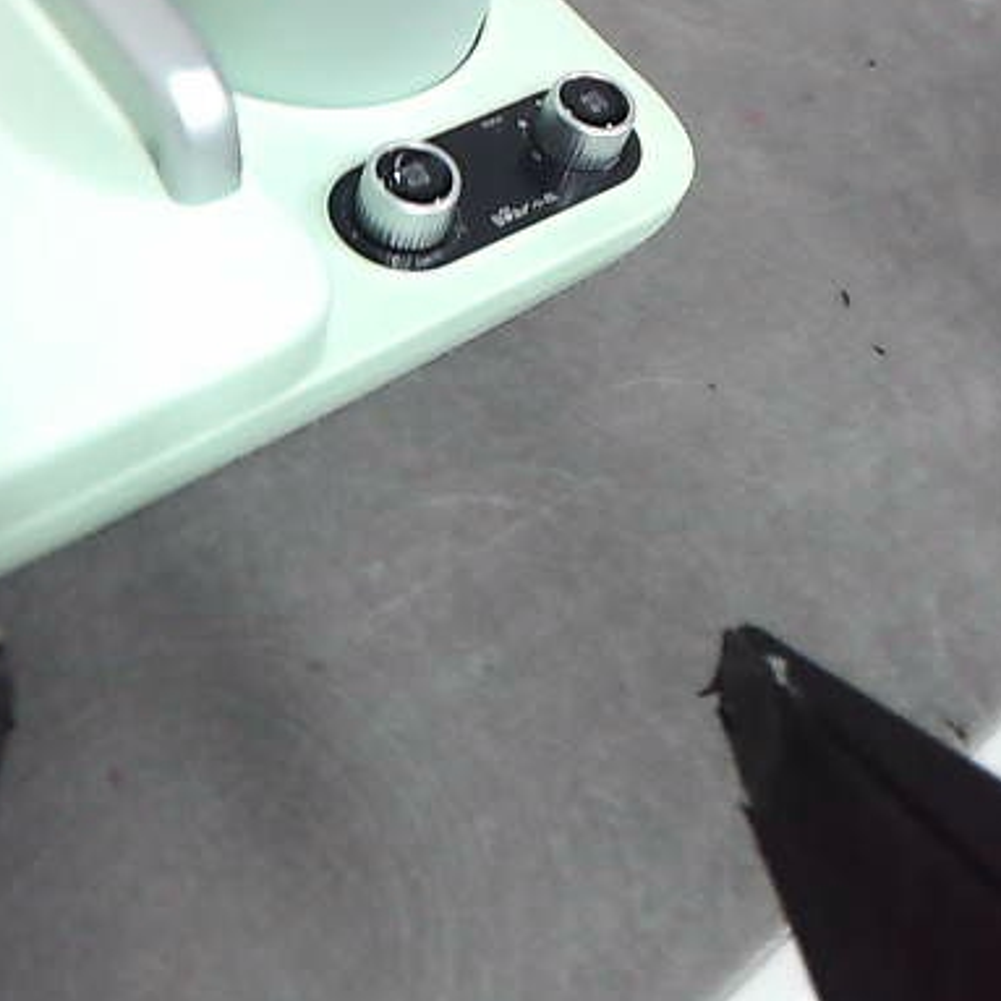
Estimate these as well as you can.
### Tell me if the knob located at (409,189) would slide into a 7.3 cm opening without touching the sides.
Yes

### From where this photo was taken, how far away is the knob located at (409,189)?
39 cm

